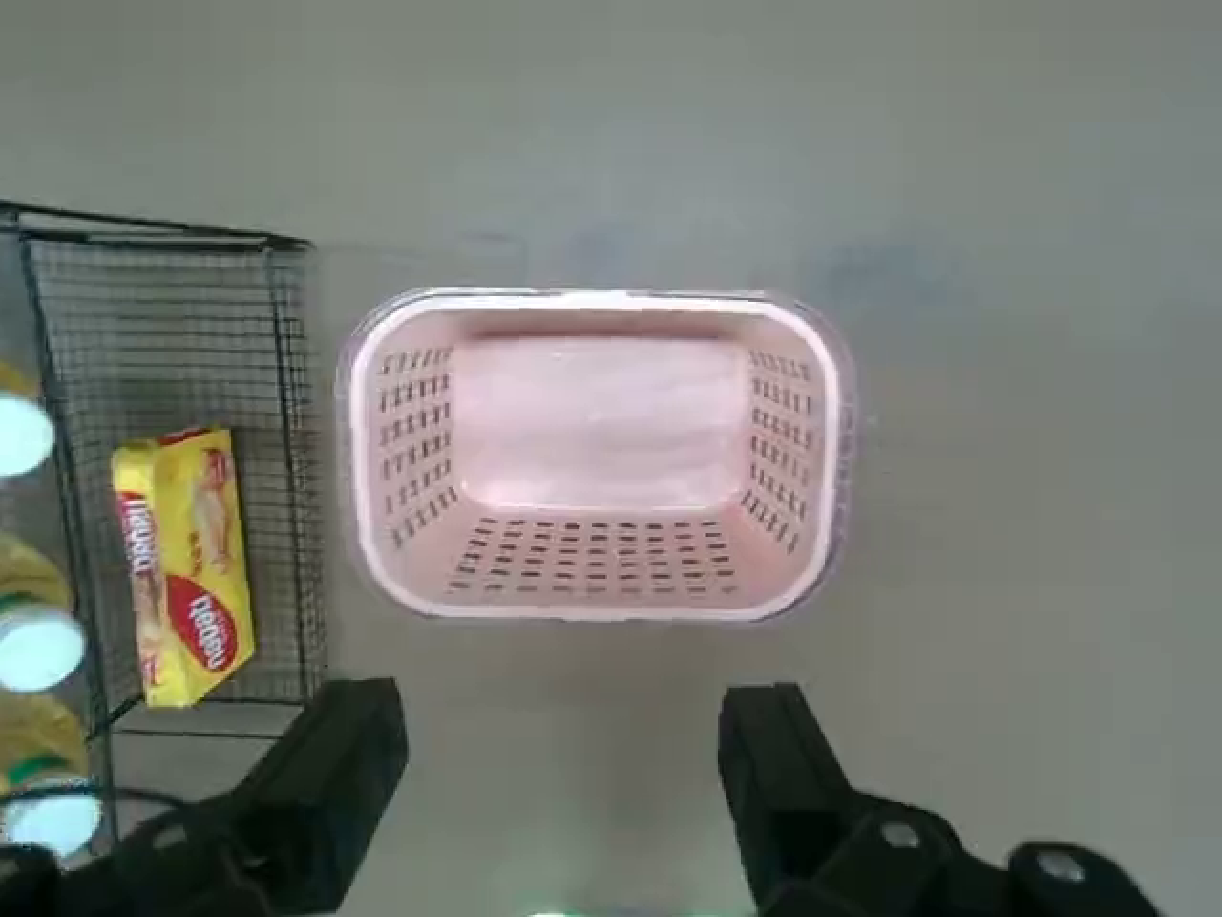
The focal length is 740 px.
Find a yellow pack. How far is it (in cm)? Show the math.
Pixel: (180, 566)
Edges: (168, 437), (205, 696)
Apparent span = sqrt((205 - 168)**2 + (696 - 437)**2) = 262 px
Physical span ~ 20.4 cm
Distance from the camera = focal length * physical span / apparent span = 740 * 20.4 / 262 = 57.6 cm
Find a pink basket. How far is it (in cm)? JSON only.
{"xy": [602, 553], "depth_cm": 54.8}
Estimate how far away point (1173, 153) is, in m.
0.553
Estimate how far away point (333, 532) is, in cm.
62.1
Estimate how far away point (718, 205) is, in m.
0.565
